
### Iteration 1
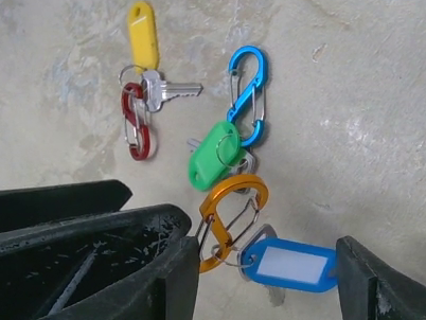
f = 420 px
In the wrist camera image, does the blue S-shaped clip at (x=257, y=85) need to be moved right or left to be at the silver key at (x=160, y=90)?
Left
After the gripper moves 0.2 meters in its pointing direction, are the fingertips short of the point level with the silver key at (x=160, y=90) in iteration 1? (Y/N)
N

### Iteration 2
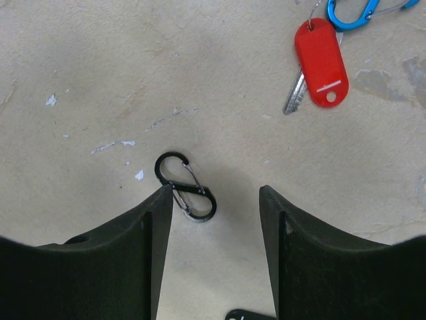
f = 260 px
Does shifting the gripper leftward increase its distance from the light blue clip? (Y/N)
Y
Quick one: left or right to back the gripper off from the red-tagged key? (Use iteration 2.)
Left
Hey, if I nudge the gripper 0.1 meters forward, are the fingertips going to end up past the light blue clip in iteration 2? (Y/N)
Y
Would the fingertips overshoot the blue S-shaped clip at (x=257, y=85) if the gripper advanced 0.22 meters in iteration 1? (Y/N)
Y
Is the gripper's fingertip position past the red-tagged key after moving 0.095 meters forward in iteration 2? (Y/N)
Y
